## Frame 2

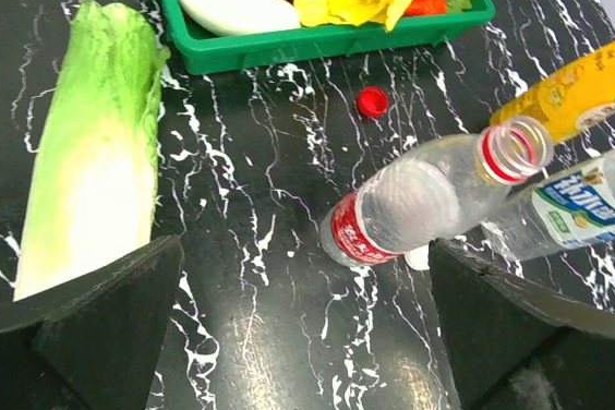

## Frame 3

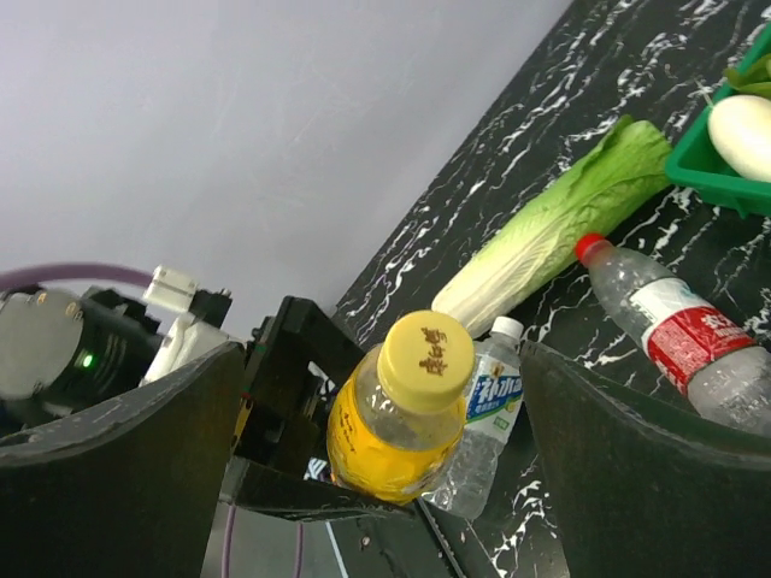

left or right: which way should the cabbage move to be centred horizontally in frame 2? right
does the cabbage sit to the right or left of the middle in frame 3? right
